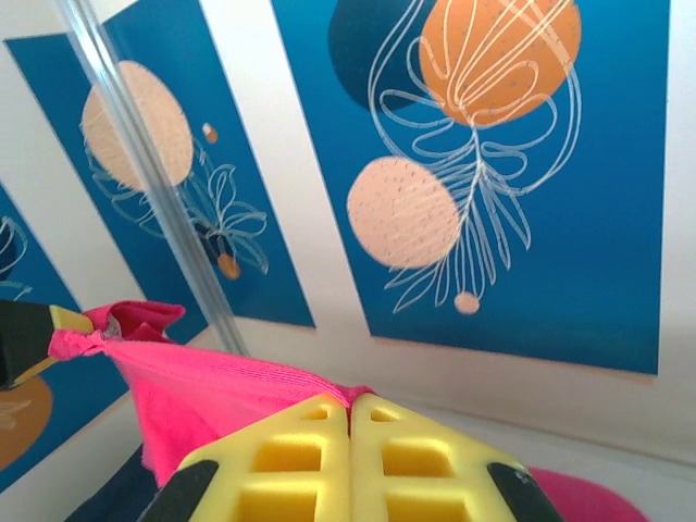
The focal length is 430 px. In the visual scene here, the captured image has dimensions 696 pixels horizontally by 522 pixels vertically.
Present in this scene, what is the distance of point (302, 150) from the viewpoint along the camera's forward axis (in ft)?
2.088

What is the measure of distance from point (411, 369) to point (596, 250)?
0.368 meters

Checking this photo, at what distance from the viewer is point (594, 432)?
603 millimetres

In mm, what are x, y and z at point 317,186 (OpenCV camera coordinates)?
(-44, -114, 654)

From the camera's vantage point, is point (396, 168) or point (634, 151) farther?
point (396, 168)

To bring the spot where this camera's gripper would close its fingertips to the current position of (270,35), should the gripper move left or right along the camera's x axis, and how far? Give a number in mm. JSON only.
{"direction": "left", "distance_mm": 103}

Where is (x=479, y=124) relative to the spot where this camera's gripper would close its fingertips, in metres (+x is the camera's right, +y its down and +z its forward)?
(0.150, -0.189, 0.391)

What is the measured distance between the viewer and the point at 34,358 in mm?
301

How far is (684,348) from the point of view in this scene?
1.587 feet

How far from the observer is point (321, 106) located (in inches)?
22.89

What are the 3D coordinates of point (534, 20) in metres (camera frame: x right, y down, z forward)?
(0.182, -0.233, 0.409)

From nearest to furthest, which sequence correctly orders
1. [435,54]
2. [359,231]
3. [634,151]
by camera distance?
1. [634,151]
2. [435,54]
3. [359,231]

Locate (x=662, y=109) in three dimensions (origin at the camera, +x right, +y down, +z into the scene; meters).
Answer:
(0.293, -0.140, 0.391)

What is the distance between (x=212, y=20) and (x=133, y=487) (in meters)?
0.755

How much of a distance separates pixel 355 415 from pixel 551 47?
455 mm

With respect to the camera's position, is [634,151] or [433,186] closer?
[634,151]

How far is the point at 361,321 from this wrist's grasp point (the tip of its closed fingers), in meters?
0.661

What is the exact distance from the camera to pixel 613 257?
0.475 meters

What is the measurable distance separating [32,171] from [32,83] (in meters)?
0.142

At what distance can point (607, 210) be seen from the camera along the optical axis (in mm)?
457

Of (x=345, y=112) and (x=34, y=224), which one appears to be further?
(x=34, y=224)

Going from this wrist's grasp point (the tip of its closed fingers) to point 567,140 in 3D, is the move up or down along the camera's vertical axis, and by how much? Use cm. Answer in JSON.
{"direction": "up", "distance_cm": 15.9}

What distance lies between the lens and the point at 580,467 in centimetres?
57.6

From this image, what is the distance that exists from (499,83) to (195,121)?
50.6cm

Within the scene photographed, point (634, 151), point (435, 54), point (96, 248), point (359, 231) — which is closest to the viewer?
point (634, 151)

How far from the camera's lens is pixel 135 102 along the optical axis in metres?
0.786

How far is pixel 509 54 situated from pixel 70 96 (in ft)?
2.328
